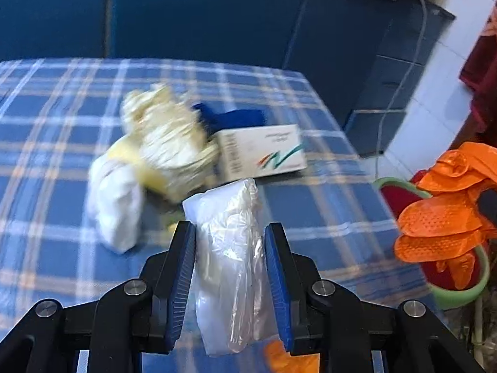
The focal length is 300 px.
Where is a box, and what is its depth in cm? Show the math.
Position in the image: (251, 152)
Endpoints: (257, 127), (264, 176)
Apparent size = √((264 - 257)² + (176 - 127)²) = 49 px
True size ≈ 4.9 cm
Distance = focal length × true size / apparent size = 300 × 4.9 / 49 = 30.0 cm
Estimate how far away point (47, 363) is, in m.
0.05
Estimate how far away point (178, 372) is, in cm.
15.4
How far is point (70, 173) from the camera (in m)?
0.26
